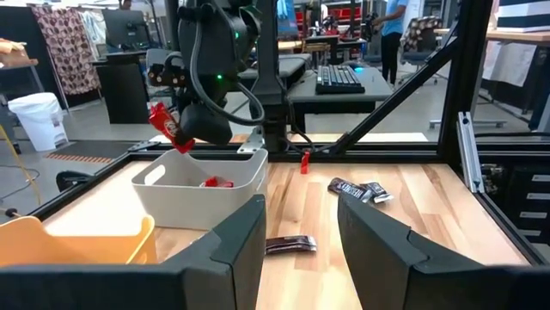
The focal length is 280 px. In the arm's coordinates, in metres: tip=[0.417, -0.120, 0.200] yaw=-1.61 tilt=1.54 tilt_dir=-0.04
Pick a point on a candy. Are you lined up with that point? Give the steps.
Candy: at (168, 125)
Where the gripper would land if it went straight down: below the picture
Offset right in the picture ≈ -0.152 m
Offset up in the picture ≈ 0.249 m
Picture right, in the arm's axes = (cos(yaw), sin(yaw)) = (cos(-1.61), sin(-1.61)) = (-0.039, -0.999)
Picture up, in the arm's axes = (-sin(yaw), cos(yaw)) = (0.999, -0.039)
Move = offset right · picture right + offset up · picture up = -0.152 · (-0.039, -0.999) + 0.249 · (0.999, -0.039) = (0.255, 0.142) m
Target = tip + move = (0.417, -0.120) + (0.255, 0.142) = (0.672, 0.022) m
Distance to move = √(0.255² + 0.142²) = 0.292 m
Lined up (within 0.02 m)? 0.292 ≥ 0.02, so no
